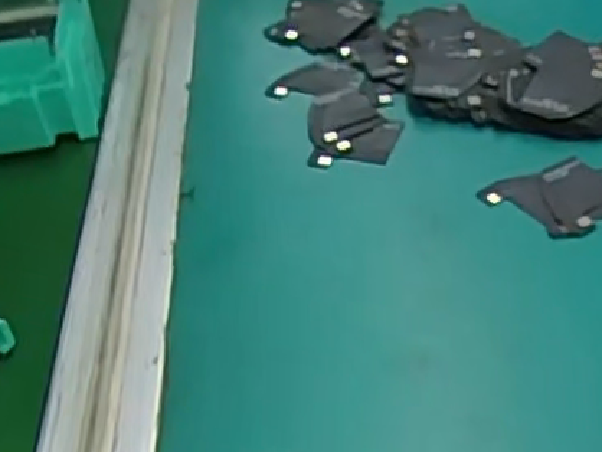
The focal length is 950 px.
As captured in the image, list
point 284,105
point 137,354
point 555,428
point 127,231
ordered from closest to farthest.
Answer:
point 555,428, point 137,354, point 127,231, point 284,105

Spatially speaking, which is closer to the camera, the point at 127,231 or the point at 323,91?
the point at 127,231

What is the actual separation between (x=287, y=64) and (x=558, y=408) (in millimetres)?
223

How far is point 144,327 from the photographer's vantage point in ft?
1.092

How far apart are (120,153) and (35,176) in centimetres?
4.2

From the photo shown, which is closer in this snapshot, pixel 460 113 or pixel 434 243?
pixel 434 243

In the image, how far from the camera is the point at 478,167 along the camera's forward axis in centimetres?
37.8

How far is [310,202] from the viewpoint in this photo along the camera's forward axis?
0.376m

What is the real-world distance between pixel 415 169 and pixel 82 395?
156 millimetres

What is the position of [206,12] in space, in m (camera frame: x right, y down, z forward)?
(-0.047, -0.109, 0.495)

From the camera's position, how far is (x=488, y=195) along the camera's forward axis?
363 millimetres

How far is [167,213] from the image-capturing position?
0.377m

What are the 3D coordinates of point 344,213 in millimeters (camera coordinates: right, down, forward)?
(17, -5, 370)

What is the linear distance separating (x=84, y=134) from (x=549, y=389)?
0.781ft

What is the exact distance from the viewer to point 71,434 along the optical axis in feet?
0.983

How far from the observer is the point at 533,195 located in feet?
1.180

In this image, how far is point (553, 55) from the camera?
0.407 meters

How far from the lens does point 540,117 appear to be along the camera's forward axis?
1.265 feet

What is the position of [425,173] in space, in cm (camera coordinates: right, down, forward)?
(5.0, -2.1, 37.9)

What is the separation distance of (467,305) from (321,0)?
0.695ft

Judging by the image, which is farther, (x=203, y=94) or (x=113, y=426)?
(x=203, y=94)

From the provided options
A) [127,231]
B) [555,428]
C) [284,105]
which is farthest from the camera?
[284,105]

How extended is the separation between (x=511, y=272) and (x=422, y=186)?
0.055 metres
